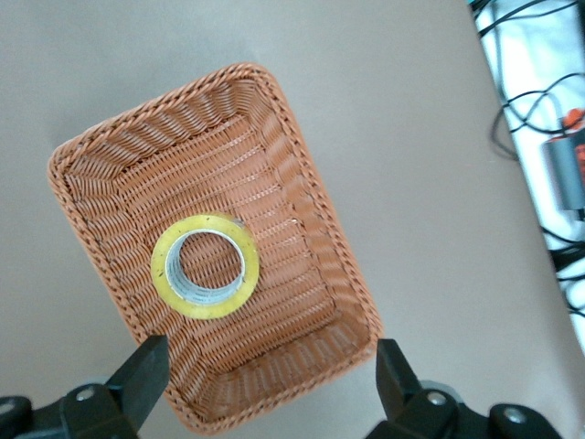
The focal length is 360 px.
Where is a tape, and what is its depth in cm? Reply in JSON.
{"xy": [164, 264], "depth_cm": 37.1}
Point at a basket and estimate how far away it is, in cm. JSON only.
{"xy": [302, 155], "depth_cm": 36.6}
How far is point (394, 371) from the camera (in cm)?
12.2
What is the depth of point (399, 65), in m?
0.420
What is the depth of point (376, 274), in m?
0.446
